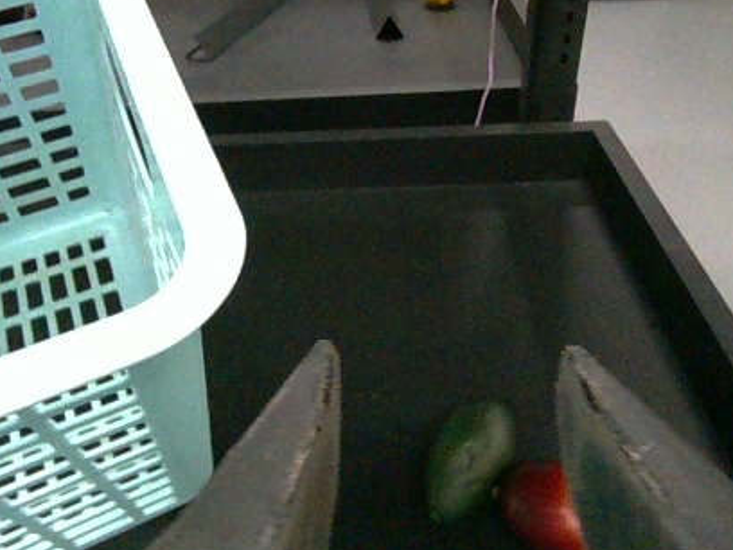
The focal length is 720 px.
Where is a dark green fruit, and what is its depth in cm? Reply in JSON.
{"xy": [471, 457], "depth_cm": 49.9}
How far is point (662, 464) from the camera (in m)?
0.074
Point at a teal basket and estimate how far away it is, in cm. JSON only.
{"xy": [81, 272], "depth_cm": 43.1}
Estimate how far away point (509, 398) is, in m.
0.610
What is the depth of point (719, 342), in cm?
57.0
